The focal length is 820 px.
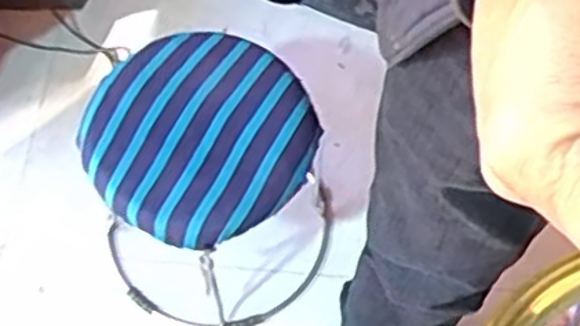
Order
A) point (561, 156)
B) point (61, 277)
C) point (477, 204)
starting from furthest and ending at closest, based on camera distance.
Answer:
point (61, 277)
point (477, 204)
point (561, 156)

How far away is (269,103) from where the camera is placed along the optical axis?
1.022 m

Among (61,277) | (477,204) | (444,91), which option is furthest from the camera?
(61,277)

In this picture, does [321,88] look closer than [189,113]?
No

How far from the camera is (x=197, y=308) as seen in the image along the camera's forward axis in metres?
1.213

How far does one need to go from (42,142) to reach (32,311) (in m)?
0.276

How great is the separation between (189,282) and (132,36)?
1.554ft

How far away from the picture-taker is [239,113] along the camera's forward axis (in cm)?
101.5

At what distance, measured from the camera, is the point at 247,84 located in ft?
3.393

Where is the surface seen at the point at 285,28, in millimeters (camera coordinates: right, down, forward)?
(-7, -238, 1460)

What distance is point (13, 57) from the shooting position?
4.604 ft

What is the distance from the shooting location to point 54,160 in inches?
51.64

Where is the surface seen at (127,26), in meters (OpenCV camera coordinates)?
(-0.284, -0.238, 1.450)

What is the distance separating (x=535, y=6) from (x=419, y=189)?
475mm

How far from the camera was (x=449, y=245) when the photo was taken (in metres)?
0.710

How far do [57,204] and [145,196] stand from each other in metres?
0.358

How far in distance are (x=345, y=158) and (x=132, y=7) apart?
471 mm

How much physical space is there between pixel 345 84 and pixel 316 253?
0.316 meters

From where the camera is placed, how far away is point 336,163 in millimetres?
1333

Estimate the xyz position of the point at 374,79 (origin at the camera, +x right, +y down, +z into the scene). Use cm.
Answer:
(14.5, -14.5, 142.2)

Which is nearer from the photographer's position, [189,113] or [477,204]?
[477,204]

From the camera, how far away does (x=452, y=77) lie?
54.1cm

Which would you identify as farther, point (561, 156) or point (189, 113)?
point (189, 113)
